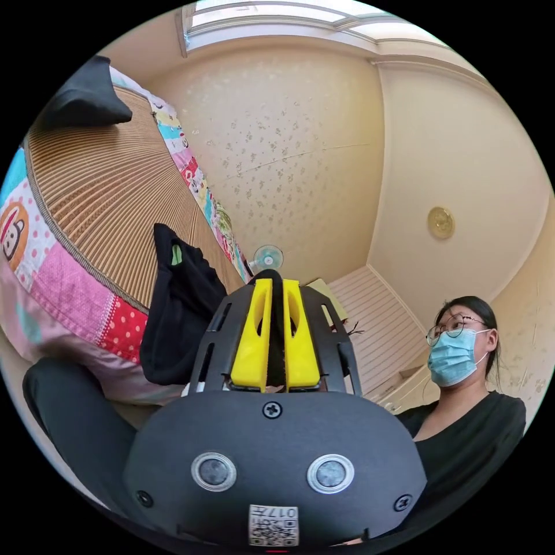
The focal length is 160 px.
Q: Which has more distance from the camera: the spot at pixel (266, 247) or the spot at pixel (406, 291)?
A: The spot at pixel (406, 291)
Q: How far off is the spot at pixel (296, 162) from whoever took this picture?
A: 1.58 m
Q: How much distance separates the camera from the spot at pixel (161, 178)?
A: 0.46 m
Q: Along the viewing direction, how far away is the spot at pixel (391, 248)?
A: 2.65 m
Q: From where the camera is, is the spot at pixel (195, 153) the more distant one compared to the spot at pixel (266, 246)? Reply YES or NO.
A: NO
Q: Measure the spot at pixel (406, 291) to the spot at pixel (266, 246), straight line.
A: 2.90 m
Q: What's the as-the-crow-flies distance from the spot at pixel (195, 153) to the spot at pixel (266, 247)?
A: 1.36 m
